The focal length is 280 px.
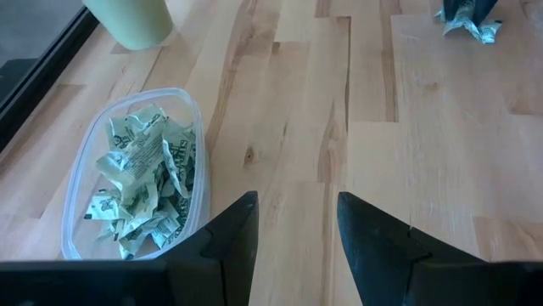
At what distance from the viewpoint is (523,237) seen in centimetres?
18.0

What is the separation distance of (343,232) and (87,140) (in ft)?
0.946

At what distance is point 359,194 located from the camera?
8.33 inches

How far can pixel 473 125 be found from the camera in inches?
8.93

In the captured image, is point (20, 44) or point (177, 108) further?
point (20, 44)

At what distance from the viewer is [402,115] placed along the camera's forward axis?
24.3 centimetres

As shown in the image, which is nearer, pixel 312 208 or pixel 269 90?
pixel 312 208

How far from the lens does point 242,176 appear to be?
235mm

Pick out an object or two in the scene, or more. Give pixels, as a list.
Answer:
- clear bin (198, 127)

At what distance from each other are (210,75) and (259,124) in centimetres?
9.4

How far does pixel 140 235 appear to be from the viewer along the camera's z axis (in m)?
0.188

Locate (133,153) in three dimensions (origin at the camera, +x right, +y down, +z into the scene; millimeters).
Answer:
(-96, -1, 188)

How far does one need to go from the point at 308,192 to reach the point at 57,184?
0.237 m

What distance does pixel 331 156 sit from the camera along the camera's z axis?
0.760 ft

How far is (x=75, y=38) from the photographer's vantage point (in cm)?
36.7

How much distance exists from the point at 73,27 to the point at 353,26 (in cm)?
36.9

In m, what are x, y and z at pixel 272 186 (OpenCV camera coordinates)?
(-0.001, 0.025, 0.226)

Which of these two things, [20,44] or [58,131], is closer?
[58,131]
